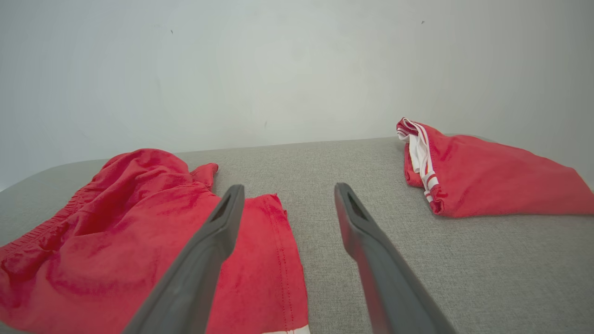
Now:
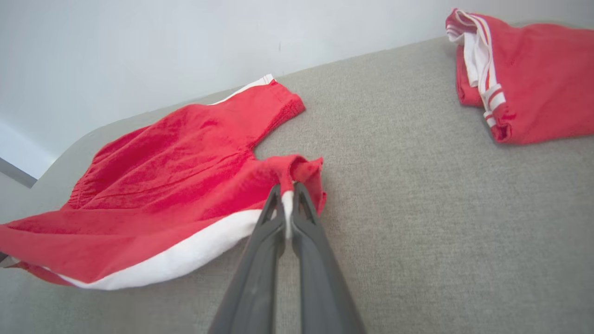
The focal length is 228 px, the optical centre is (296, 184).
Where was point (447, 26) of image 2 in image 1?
[397, 128]
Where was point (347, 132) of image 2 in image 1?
[318, 195]
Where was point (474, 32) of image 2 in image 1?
[416, 135]
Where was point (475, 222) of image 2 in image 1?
[420, 276]
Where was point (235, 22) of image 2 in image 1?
[231, 99]
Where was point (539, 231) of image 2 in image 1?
[470, 285]
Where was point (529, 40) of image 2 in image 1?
[455, 144]
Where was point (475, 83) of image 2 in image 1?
[417, 170]
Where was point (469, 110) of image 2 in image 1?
[414, 189]
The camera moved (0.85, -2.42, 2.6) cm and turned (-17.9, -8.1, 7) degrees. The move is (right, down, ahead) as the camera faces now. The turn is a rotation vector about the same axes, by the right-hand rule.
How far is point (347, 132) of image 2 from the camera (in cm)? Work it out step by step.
In image 1: (318, 195)
Lens distortion: small
Corrected for the turn = (318, 195) rotated by (17.9, 8.1, -7) degrees = (350, 117)
Parallax in y = 117 - 132 = -15 px
Pixels from centre = 117 - 184 = -67 px
Depth = (focal length · move down - pixels from centre · move ahead) / parallax = (228 · (-2.42) - (-67) · 2.6) / (-15) = (-551.76 - (-174.2)) / (-15) = -377.56 / (-15) = 25.2 cm
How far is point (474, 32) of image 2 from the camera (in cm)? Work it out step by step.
In image 1: (416, 135)
Lens distortion: too large to triangulate
Depth by eye ≈ 24.6 cm
